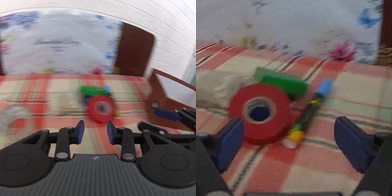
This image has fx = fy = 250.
Checking: how far is the green block near (283, 83) from my camera right now, in centimetres? Just the number.

31.6

How much distance separates the camera from the point at (300, 52), in centimetres? Just the number.

47.1

What is the true 3D distance from the green block near (283, 83) to the point at (205, 138), in centimetres? Just the number.

22.0

Of the point at (338, 167) and the point at (204, 119), which has the smaller depth?

point at (338, 167)

whats closer to the camera the point at (329, 161) or the point at (334, 98)

point at (329, 161)

Distance of the point at (338, 167) relative to the point at (300, 52), in centimetres? Just the number.

27.7

Depth of the point at (205, 138) from the viewer, in centimetres? Just the number.

10.1

